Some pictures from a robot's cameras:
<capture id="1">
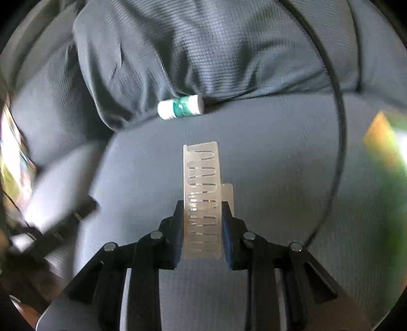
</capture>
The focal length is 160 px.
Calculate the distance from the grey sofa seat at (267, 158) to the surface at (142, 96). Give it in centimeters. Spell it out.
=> Twenty-five centimetres.
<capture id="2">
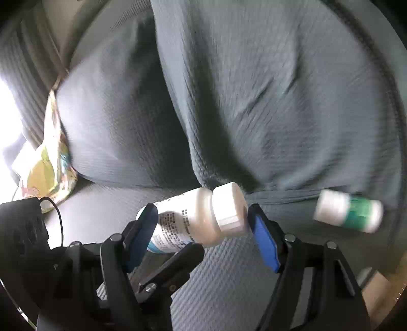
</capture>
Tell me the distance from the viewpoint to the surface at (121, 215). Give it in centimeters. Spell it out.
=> Thirty centimetres.
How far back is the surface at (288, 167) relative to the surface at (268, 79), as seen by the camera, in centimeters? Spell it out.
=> Six centimetres.
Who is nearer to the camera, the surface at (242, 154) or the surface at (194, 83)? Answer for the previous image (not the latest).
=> The surface at (242, 154).
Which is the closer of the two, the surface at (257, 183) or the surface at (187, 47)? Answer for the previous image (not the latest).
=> The surface at (257, 183).
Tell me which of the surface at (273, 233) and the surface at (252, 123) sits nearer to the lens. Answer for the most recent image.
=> The surface at (273, 233).
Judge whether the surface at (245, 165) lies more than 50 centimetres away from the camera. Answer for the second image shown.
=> No.
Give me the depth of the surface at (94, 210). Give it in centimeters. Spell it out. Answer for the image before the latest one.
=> Thirteen centimetres.
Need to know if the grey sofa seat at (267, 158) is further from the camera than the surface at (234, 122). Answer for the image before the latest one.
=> No.
